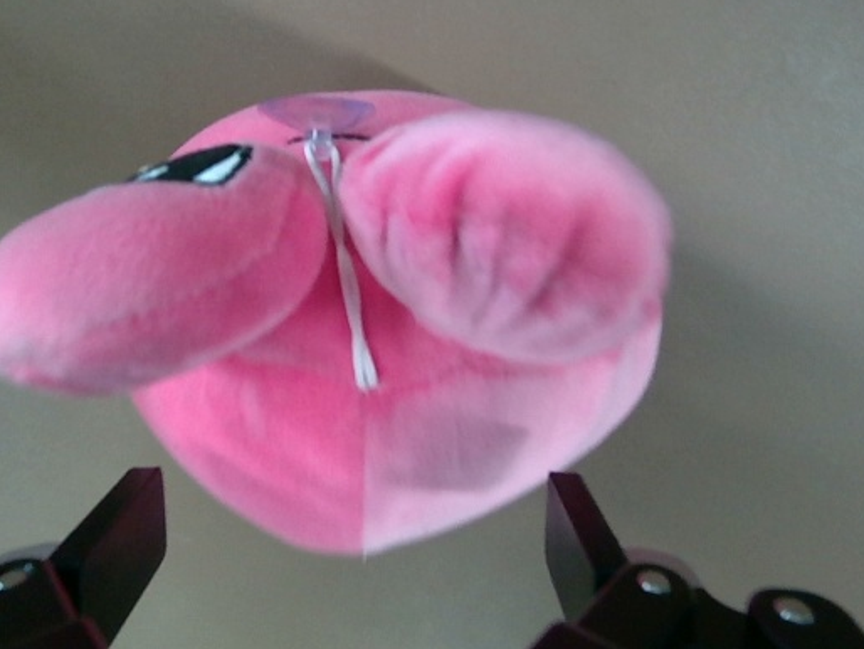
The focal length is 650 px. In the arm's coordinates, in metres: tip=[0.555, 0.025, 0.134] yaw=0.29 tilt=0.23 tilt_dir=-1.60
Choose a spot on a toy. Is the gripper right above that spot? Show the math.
Toy: at (374, 306)
Going straight down, the gripper lands at: (363, 488)
Gap right in the image ≈ 0.006 m
Gap up in the image ≈ 0.059 m
Image right, in the arm's axes = (cos(yaw), sin(yaw)) = (cos(0.29), sin(0.29)) = (0.958, 0.286)
Image up, in the arm's axes = (-sin(yaw), cos(yaw)) = (-0.286, 0.958)
Move = gap right × image right + gap up × image up = 0.006 × (0.958, 0.286) + 0.059 × (-0.286, 0.958) = (-0.011, 0.058) m
New position = tip + move = (0.555, 0.025) + (-0.011, 0.058) = (0.544, 0.083) m
Length of the move = √((-0.011)² + 0.058²) = 0.059 m
Lined up (within 0.02 m)? 0.059 ≥ 0.02, so no
